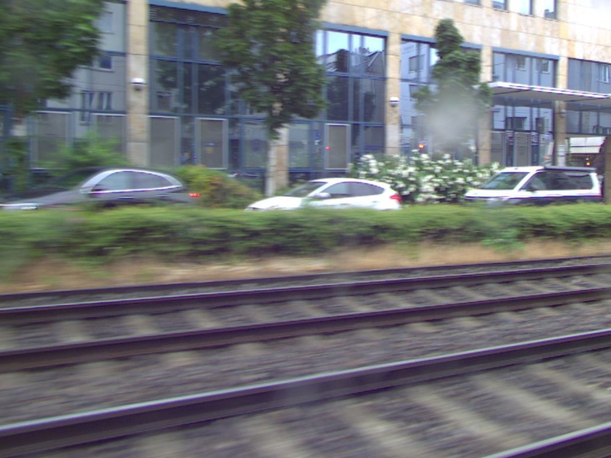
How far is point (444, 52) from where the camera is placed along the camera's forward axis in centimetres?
1994

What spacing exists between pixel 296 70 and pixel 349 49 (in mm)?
6669

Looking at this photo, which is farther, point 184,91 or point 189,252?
point 184,91

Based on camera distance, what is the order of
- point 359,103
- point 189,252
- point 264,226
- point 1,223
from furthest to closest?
point 359,103, point 264,226, point 189,252, point 1,223

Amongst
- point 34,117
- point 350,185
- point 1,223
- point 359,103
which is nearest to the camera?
point 1,223

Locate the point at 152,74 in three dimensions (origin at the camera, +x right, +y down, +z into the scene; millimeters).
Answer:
(-4877, -4724, 19730)

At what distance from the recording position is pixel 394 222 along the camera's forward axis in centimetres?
1034

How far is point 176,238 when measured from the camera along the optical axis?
851 cm

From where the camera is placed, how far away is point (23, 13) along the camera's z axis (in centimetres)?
1404

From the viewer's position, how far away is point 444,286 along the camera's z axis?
8724mm

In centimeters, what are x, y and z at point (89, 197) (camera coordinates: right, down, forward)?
(-281, -41, 825)

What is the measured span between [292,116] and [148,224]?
14035mm

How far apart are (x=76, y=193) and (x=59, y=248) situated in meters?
0.90

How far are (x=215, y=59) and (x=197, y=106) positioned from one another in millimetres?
1686

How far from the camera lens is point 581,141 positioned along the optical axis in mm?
57515

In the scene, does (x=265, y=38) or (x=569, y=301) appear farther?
(x=265, y=38)

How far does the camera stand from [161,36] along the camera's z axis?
20186 millimetres

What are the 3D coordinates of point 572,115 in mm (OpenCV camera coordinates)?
(12979, -5326, 29440)

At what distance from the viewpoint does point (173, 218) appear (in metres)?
8.59

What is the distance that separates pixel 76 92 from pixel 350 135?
9.87 meters

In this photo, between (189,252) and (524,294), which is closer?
(524,294)

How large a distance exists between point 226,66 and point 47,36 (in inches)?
274

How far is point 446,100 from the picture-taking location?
68.4 feet
